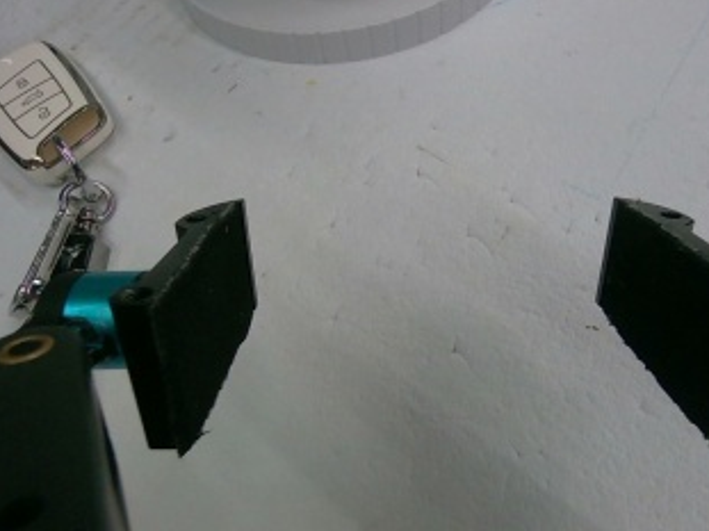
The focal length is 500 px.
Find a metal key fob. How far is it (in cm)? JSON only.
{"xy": [33, 101], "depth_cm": 18.8}
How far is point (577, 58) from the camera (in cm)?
19.0
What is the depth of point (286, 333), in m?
0.152
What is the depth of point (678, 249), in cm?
8.4
